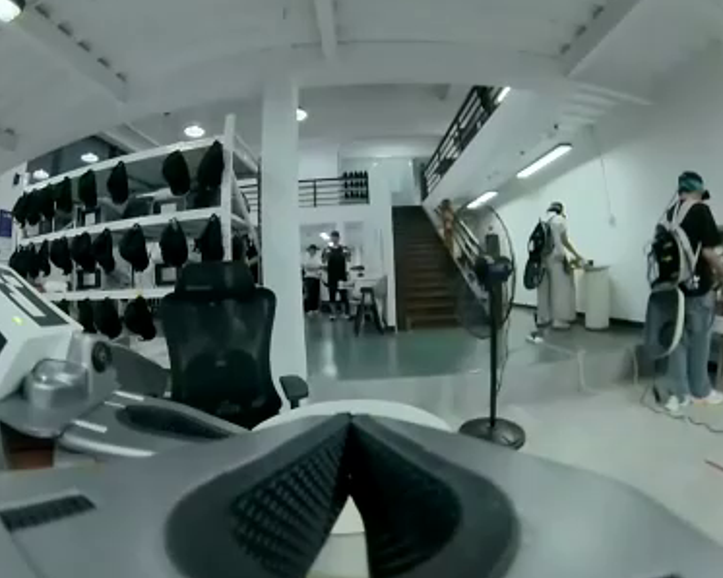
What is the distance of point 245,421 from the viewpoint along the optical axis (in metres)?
1.180

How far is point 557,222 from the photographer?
3.158m

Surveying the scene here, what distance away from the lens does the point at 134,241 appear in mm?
1385

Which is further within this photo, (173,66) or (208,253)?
(173,66)

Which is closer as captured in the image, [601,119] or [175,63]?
[175,63]

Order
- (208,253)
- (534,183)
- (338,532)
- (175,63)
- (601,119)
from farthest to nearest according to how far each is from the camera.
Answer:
(534,183) → (601,119) → (175,63) → (208,253) → (338,532)

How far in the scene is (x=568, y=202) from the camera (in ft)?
12.099

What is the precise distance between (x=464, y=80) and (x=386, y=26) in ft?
2.552

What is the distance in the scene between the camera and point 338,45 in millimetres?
1904

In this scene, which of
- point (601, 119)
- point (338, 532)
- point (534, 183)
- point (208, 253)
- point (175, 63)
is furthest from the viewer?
point (534, 183)

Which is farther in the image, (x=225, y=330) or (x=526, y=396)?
(x=526, y=396)

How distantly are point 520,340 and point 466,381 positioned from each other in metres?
1.221

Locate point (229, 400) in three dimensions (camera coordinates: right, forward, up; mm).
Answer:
(-574, 1181, -493)

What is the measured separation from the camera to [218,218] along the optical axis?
144.6 centimetres

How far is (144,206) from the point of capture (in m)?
1.681

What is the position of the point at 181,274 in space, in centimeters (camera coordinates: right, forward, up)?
(-80.0, 117.5, 5.8)

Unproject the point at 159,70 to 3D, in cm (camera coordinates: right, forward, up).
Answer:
(-176.1, 185.0, 187.9)

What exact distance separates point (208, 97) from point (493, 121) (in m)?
3.412

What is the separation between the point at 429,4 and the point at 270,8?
1.121 metres

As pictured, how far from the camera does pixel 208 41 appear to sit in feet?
5.492

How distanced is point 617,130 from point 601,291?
1954 mm

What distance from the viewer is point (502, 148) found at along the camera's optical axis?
12.282 feet

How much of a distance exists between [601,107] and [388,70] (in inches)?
107.41
